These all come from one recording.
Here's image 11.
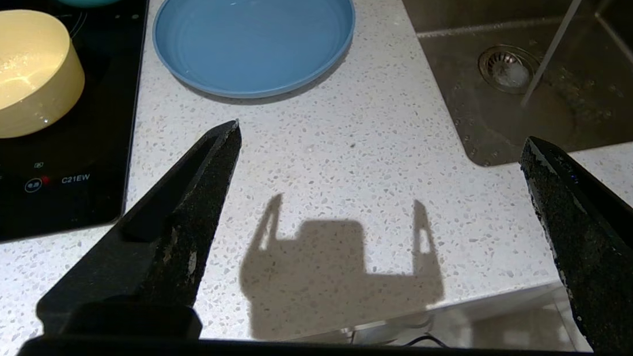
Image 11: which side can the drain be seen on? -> right
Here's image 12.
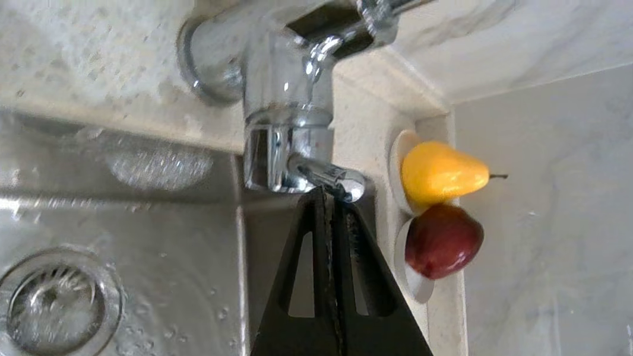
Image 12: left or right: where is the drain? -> left
